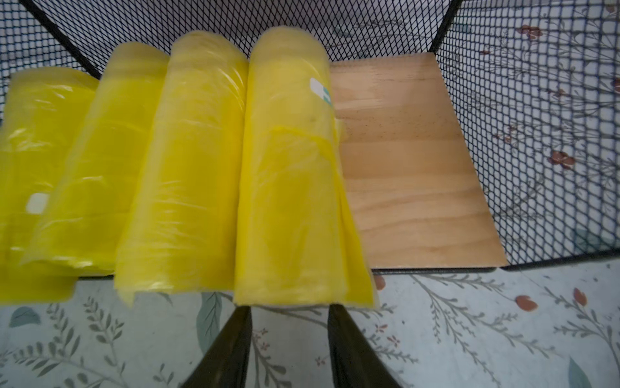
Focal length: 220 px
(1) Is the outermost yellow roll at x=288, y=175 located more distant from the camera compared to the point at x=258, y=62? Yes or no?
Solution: No.
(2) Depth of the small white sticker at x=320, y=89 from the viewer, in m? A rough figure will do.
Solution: It's 0.11 m away.
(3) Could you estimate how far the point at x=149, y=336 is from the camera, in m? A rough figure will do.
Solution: About 0.12 m from the camera.
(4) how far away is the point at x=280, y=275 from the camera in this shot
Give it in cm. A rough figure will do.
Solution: It's 7 cm away.
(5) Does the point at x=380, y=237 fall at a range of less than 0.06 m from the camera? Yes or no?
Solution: No.
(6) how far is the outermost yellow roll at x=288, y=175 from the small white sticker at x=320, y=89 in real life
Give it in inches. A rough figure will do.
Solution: It comes to 2 in.
